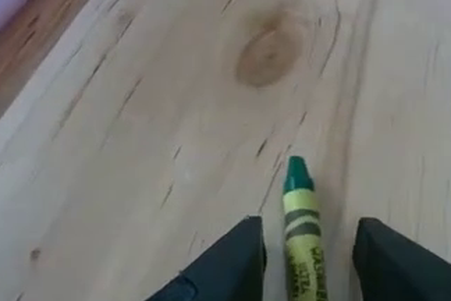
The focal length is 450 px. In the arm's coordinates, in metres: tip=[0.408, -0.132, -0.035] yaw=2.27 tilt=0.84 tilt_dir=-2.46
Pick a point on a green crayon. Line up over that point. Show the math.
Green crayon: at (301, 212)
Spot straight below the gripper: (316, 244)
Error right in the picture ≈ -0.004 m
Error up in the picture ≈ 0.007 m
Picture right, in the arm's axes = (cos(yaw), sin(yaw)) = (cos(2.27), sin(2.27)) = (-0.644, 0.765)
Picture up, in the arm's axes = (-sin(yaw), cos(yaw)) = (-0.765, -0.644)
Move = error right · picture right + error up · picture up = -0.004 · (-0.644, 0.765) + 0.007 · (-0.765, -0.644) = (-0.003, -0.008) m
New position = tip + move = (0.408, -0.132) + (-0.003, -0.008) = (0.405, -0.140) m
Length of the move = √((-0.003)² + (-0.008)²) = 0.009 m
Lined up before the move (within 0.02 m)? 0.009 < 0.02, so yes
